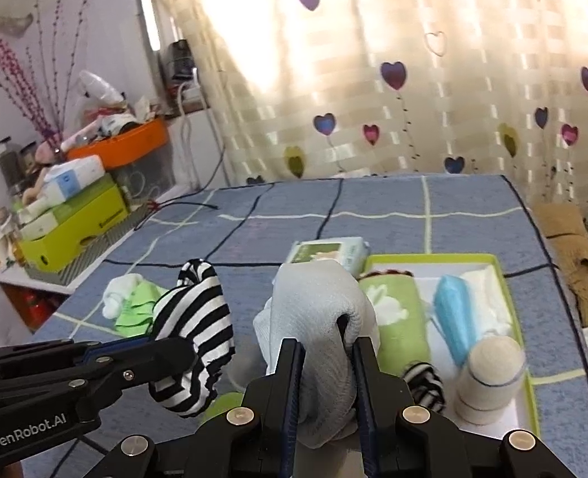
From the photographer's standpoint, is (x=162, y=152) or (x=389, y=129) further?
(x=162, y=152)

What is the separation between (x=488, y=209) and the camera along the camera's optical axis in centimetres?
43.8

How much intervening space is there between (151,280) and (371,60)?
0.531 m

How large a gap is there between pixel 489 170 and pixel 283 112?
0.419m

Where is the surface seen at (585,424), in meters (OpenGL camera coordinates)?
(0.209, -0.133, -0.156)

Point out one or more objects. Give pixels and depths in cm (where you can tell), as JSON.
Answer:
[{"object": "cream roll", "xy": [490, 376], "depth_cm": 17.1}, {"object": "blue roll", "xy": [456, 316], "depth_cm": 25.3}, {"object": "pale grey sock", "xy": [314, 319]}, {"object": "green roll", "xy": [394, 312], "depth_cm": 25.7}, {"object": "green-rimmed tray", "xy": [530, 382]}]

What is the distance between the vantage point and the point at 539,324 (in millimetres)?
251

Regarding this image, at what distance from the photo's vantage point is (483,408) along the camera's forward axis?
0.560 ft

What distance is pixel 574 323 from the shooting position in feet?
0.755

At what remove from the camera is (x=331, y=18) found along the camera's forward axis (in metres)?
0.536

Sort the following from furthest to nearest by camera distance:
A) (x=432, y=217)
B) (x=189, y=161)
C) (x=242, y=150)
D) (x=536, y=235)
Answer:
(x=189, y=161) → (x=242, y=150) → (x=432, y=217) → (x=536, y=235)

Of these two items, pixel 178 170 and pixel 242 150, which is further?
pixel 178 170

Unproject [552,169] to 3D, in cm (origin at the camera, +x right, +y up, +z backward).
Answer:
(50.9, 14.8, -54.2)

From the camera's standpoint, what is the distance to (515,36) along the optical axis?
1.407ft

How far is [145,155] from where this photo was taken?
2.590 ft

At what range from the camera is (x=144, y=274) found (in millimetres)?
494

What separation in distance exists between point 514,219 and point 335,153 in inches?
13.97

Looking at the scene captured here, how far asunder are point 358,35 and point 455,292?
1.652 ft
